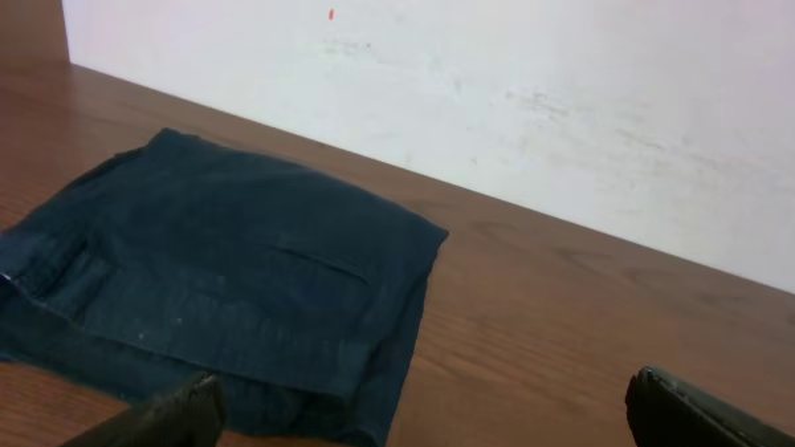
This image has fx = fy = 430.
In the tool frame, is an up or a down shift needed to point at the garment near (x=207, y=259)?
Down.
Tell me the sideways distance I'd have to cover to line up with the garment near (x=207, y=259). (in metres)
Left by 0.144 m.
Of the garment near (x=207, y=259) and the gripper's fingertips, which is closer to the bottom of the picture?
The gripper's fingertips.
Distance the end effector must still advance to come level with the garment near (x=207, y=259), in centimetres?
17.6 cm.
